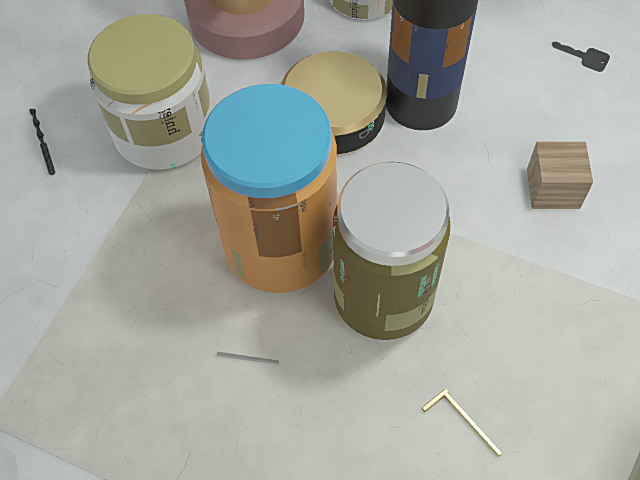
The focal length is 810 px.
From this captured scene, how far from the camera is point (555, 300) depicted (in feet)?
1.906

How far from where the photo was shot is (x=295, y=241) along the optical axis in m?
0.522

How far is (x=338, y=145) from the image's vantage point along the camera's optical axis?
0.633 metres

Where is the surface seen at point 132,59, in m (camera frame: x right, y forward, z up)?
(-0.134, 0.576, 0.129)

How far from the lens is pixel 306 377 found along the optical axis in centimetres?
55.7

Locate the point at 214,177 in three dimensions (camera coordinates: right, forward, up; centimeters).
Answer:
(-6.4, 49.0, 3.8)

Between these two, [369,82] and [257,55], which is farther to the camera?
[257,55]

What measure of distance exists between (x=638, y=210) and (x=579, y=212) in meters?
0.045

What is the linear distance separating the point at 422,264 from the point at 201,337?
182 millimetres

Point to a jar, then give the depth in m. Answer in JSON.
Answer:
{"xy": [389, 248], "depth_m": 0.463}

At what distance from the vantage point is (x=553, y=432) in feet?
1.753

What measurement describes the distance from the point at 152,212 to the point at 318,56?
18.3cm

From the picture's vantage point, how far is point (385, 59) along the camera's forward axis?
697 mm

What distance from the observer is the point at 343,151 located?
0.641m

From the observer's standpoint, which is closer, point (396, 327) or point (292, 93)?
point (292, 93)

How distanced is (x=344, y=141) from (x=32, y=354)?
0.278 meters

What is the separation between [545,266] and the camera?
596mm

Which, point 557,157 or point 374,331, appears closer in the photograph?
point 374,331
